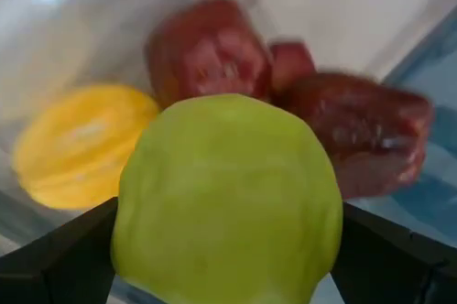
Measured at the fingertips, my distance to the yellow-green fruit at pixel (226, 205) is 3 centimeters.
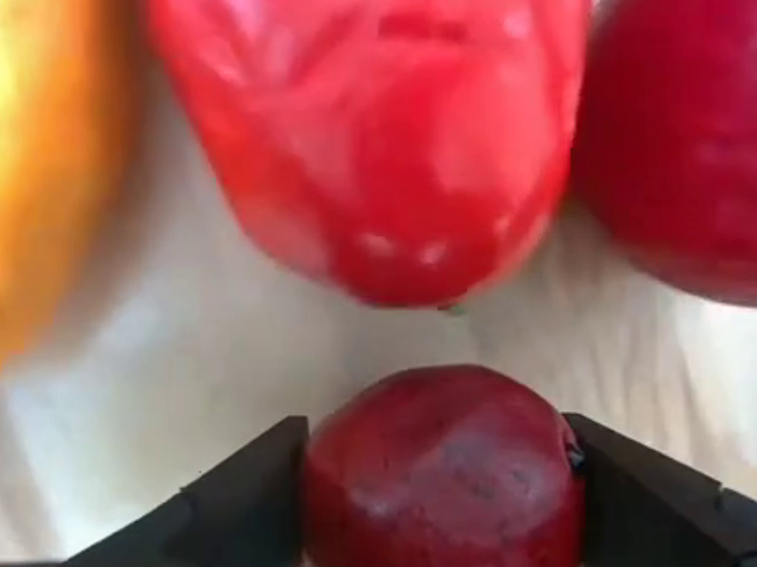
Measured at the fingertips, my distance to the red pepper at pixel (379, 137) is 6 centimeters.
